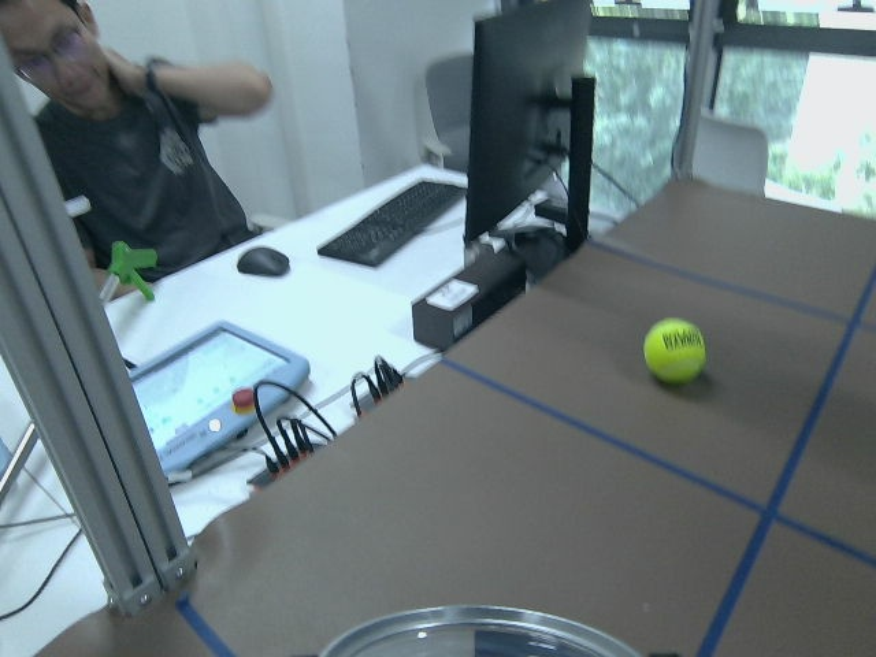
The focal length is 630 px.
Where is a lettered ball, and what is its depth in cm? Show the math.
Location: (674, 345)
Edge pixels: (674, 318), (674, 383)
Span in the image = 383 - 318 = 65 px
Real span: about 7.7 cm
Depth = focal length * real span / span in the image = 630 * 7.7 / 65 = 74.6 cm
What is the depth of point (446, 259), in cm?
127.3
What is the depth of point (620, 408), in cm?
71.8
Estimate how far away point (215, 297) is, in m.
1.18
